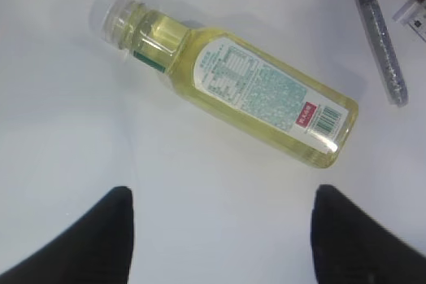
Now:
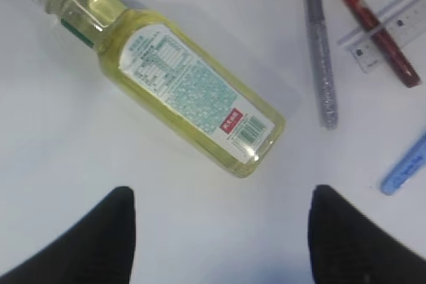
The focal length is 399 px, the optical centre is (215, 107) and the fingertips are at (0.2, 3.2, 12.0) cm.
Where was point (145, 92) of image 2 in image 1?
[219, 103]
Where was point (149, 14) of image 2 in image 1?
[209, 30]
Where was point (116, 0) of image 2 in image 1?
[177, 23]
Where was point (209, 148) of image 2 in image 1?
[287, 144]
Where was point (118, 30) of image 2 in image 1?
[185, 51]
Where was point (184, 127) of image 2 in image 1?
[260, 128]
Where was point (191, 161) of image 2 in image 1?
[268, 161]
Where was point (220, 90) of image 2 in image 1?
[290, 87]
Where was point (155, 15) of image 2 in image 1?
[216, 29]
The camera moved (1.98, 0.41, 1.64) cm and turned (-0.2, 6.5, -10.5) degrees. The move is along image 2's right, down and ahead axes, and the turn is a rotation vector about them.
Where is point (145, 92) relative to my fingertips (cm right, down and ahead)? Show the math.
Same point in image 1: (219, 103)
Lens distortion: small
With the camera's turn undone = (219, 103) rotated by (0.2, -6.5, 10.5) degrees = (175, 98)
Shift in x = 175 - 145 = 30 px
Pixels from centre = 175 - 215 = -40 px
Depth = (focal length × move right - pixels from centre × move ahead) / shift = (399 × 1.98 - (-40) × 1.64) / 30 = (790.02 - (-65.6)) / 30 = 855.62 / 30 = 28.5 cm
Right of the camera = (x - centre x) × depth / focal length = (145 - 215) × 28.5 / 399 = -5.0 cm
Down from the camera = (y - centre y) × depth / focal length = (92 - 107) × 28.5 / 399 = -1.1 cm
From the fingertips = (right, down, depth) - fingertips = (-5.0, -1.1, 28.5) - (0.2, 3.2, 12.0) = (-5.2, -4.3, 16.5) cm
Between the fingers? no
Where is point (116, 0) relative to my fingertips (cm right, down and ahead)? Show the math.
Same point in image 1: (177, 23)
Lens distortion: small
With the camera's turn undone = (177, 23) rotated by (0.2, -6.5, 10.5) degrees = (147, 10)
Shift in x = 147 - 116 = 31 px
Pixels from centre = 147 - 215 = -68 px
Depth = (focal length × move right - pixels from centre × move ahead) / shift = (399 × 1.98 - (-68) × 1.64) / 31 = (790.02 - (-111.52)) / 31 = 901.54 / 31 = 29.1 cm
Right of the camera = (x - centre x) × depth / focal length = (116 - 215) × 29.1 / 399 = -7.2 cm
Down from the camera = (y - centre y) × depth / focal length = (0 - 107) × 29.1 / 399 = -7.8 cm
From the fingertips = (right, down, depth) - fingertips = (-7.2, -7.8, 29.1) - (0.2, 3.2, 12.0) = (-7.4, -11.0, 17.1) cm
Between the fingers? no
